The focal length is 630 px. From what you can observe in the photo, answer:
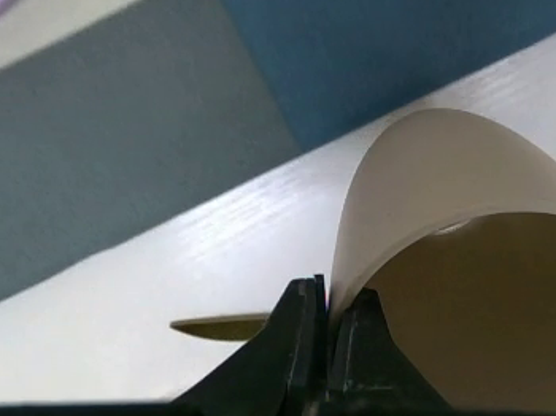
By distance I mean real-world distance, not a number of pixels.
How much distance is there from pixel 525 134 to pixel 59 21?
0.593 feet

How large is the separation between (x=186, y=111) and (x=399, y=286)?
0.096 m

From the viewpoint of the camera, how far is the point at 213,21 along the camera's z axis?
21.5cm

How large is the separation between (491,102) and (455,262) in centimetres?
7.6

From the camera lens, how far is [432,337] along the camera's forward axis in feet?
0.607

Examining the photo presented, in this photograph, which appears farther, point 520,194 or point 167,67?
point 167,67

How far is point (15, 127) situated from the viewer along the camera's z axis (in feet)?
0.740

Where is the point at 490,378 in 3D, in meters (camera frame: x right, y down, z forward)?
(0.059, 0.048, 0.167)

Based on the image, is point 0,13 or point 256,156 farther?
point 256,156

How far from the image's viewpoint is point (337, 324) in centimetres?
11.8

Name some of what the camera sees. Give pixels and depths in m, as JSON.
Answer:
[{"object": "cup", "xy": [515, 256], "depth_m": 0.193}]

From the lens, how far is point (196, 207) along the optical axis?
242mm

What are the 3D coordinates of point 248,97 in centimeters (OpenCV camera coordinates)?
(-1.0, -3.9, 22.6)

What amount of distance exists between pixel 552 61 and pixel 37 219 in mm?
207

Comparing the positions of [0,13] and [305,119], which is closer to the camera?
[0,13]

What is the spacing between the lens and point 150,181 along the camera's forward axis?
23.7 cm

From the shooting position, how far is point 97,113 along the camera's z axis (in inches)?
8.88

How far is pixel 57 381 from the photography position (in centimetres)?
28.7
